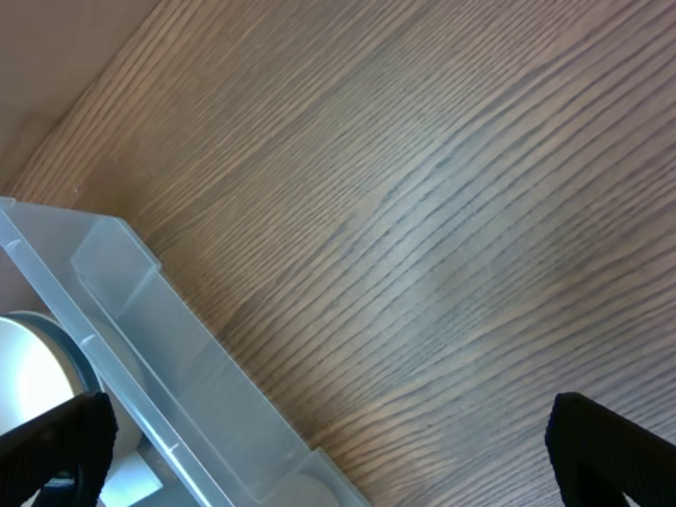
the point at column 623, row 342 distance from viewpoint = 11.4in
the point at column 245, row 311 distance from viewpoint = 14.7in
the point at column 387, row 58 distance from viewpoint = 12.8in
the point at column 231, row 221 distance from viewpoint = 14.7in
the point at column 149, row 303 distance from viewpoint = 15.9in
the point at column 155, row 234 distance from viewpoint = 15.7in
